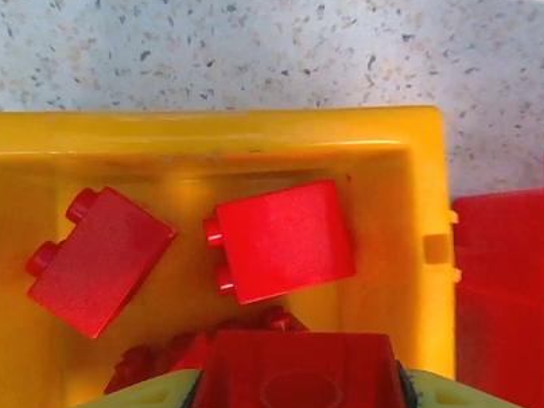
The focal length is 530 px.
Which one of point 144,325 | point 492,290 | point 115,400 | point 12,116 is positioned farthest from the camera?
point 144,325

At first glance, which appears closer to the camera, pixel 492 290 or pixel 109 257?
pixel 109 257

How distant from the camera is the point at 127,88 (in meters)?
0.192

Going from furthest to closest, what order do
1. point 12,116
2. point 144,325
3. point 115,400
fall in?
point 144,325 → point 12,116 → point 115,400

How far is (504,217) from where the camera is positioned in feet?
0.536

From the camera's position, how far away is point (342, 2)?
20.5 cm

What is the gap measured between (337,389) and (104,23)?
16.2 centimetres

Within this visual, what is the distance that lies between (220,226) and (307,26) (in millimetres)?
91

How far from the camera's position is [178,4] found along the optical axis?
0.196m

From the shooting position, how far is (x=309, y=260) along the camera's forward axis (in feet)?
0.533

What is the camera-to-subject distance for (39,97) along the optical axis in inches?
7.40

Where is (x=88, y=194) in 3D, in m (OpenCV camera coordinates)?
(-0.044, -0.002, 0.128)

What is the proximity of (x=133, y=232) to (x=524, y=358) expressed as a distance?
0.113 metres

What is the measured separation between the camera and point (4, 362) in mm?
131

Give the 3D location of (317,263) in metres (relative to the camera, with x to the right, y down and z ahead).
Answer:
(0.014, 0.018, 0.163)

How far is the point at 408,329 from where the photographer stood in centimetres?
12.8

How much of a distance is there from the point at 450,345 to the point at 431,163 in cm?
4.4

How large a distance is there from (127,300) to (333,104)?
0.362 ft

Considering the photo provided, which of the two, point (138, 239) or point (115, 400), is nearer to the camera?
point (115, 400)

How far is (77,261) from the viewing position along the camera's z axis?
0.124 meters

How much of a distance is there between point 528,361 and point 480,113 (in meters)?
0.106

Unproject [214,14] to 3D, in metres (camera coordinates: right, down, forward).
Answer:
(-0.021, -0.071, 0.198)
